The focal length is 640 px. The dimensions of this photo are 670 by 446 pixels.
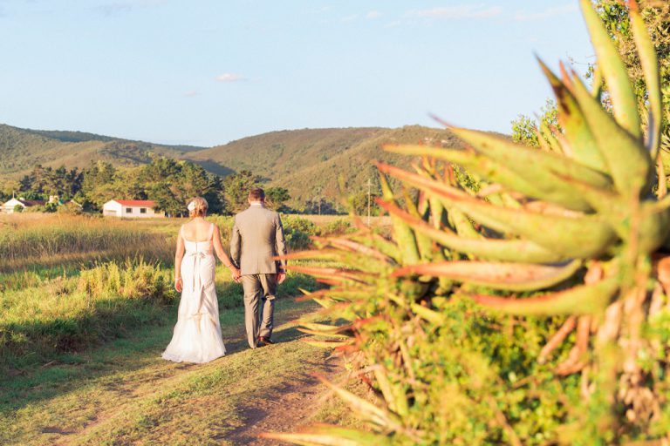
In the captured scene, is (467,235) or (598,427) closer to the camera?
(598,427)

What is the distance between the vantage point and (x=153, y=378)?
8.27m

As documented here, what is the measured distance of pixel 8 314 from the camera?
9547 millimetres

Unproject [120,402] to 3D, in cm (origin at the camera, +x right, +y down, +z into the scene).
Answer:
(-234, 197, 704)

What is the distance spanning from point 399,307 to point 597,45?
1300mm

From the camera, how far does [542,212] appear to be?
7.53 ft

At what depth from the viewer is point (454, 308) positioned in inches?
98.6

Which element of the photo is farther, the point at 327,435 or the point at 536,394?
the point at 327,435

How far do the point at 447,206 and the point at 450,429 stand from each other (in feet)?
3.62

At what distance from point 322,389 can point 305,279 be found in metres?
10.5

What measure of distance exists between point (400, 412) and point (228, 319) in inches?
404

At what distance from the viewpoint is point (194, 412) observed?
6.29 m

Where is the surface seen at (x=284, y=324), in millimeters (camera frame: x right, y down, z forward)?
(-936, 1897, 12039)

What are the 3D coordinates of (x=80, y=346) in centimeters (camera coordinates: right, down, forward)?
(-382, 186, 970)

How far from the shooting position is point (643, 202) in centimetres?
207

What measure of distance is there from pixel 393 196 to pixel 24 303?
29.5ft

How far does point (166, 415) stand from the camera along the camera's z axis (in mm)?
6215

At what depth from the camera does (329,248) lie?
10.6 feet

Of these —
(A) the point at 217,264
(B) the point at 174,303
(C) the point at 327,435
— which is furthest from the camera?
(A) the point at 217,264

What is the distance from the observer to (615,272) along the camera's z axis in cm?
202

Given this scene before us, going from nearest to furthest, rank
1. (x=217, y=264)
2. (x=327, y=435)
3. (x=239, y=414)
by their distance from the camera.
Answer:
1. (x=327, y=435)
2. (x=239, y=414)
3. (x=217, y=264)

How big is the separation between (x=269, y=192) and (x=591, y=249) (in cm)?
7042
